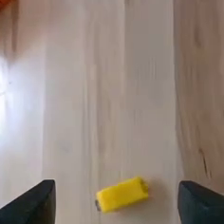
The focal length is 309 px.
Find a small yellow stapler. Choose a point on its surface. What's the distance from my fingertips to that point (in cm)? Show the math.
Where the fingertips would meet: pixel (117, 200), depth ≈ 11.0 cm
Small yellow stapler: pixel (121, 194), depth ≈ 23.5 cm
Forward = object depth − fingertip depth = 23.5 − 11.0 = 12.5 cm
Right of the fingertips ≈ 1.5 cm
Down from the fingertips ≈ 1.7 cm
Total distance = √(forward² + right² + down²) = √(12.5² + 1.5² + 1.7²) = 12.7 cm
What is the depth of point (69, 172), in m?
0.289
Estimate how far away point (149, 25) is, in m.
0.260
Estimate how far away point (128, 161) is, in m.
0.258
